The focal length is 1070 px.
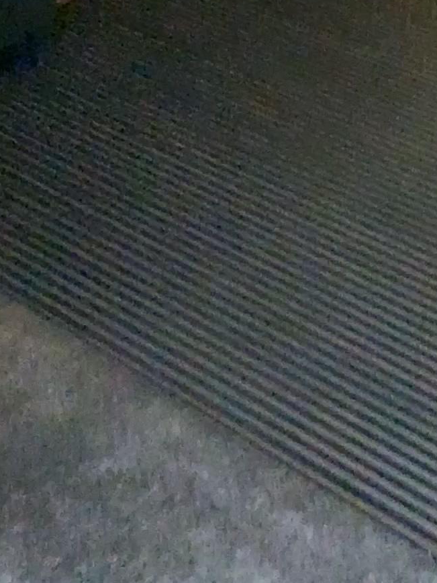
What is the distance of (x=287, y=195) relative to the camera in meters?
2.50

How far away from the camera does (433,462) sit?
1902mm

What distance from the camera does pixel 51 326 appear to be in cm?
212

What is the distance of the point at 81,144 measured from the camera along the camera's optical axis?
2631mm

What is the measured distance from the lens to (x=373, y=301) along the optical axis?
223 cm

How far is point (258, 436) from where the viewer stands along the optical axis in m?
1.92

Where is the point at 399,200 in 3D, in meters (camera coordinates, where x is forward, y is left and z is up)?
(2.51, -0.42, 0.21)

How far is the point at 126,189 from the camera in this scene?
2.49m

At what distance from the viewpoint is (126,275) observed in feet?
7.38

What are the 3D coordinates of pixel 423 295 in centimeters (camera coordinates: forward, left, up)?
(225, -43, -1)

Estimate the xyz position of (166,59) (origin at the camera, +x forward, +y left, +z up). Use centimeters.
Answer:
(298, 15, 66)

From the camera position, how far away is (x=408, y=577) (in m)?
1.72
